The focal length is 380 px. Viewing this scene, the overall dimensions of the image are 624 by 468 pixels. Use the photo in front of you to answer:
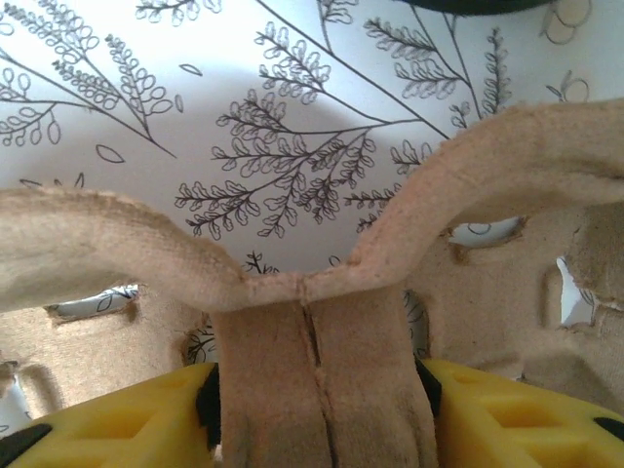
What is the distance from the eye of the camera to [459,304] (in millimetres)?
95

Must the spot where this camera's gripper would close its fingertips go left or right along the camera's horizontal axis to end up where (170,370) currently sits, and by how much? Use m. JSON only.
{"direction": "left", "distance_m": 0.038}

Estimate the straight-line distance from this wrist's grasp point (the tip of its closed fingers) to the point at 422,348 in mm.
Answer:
29

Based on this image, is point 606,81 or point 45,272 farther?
point 606,81

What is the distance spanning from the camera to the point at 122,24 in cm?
8.2

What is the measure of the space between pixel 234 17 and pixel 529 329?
0.107 m

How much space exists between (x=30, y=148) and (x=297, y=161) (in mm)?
61

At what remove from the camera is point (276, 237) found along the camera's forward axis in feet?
0.319

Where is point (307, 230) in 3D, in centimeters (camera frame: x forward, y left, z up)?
(9.8, 0.2, 0.1)

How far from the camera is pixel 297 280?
7.1 centimetres

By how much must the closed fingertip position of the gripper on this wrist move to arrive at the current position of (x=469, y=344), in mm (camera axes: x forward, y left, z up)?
(6, -39, 7)

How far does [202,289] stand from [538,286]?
8.4cm

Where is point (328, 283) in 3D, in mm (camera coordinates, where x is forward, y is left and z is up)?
(71, -2, -9)

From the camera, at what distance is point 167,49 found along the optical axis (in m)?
0.084

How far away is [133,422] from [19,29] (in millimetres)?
85

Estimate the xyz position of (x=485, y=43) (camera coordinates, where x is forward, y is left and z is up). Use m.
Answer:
(0.092, -0.041, 0.046)

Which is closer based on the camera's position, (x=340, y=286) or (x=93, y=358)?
(x=340, y=286)

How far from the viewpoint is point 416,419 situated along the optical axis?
6.9cm

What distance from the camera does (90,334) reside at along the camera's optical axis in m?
0.091

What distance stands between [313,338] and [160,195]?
0.169ft

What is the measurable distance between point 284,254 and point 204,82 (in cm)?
4.5

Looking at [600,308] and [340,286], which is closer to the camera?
[340,286]

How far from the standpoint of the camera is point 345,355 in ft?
0.226

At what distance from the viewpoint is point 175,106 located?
0.087 m
